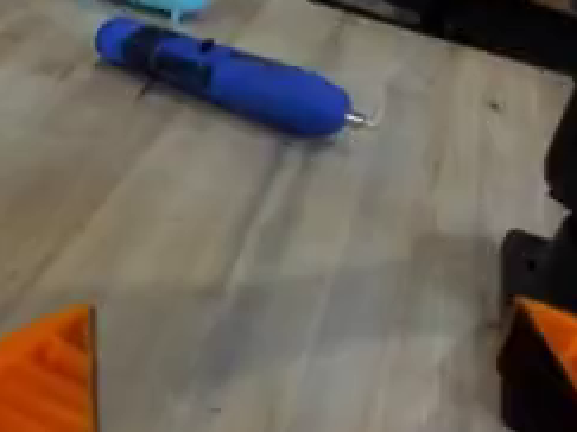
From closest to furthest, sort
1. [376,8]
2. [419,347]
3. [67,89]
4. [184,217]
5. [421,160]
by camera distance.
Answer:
[419,347] → [184,217] → [67,89] → [421,160] → [376,8]

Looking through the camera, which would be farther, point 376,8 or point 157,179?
point 376,8

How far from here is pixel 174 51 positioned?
0.674 m

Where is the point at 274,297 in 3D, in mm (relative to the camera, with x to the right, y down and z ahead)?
(-8, 46, 490)

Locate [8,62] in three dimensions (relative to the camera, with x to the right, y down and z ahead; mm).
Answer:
(-215, -120, 655)

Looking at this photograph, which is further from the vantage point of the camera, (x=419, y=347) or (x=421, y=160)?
(x=421, y=160)

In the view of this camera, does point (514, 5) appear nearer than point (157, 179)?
No

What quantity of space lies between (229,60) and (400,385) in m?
0.311

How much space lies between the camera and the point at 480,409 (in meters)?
0.459

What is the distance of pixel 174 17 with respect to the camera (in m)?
0.824

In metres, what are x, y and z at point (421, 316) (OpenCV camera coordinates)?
(0.073, 0.058, 0.516)

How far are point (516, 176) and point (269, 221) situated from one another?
9.56 inches

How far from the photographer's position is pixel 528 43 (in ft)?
5.712

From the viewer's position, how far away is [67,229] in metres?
0.488

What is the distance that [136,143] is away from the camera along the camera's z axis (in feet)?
1.963

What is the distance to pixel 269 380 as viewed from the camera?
1.402ft

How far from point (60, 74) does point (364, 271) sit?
11.33 inches

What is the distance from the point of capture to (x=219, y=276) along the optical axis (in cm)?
49.3

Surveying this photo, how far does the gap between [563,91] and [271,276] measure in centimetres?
51.2

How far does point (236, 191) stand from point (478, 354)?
0.603ft

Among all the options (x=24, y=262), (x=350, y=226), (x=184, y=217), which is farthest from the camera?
(x=350, y=226)

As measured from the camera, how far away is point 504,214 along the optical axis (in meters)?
0.656
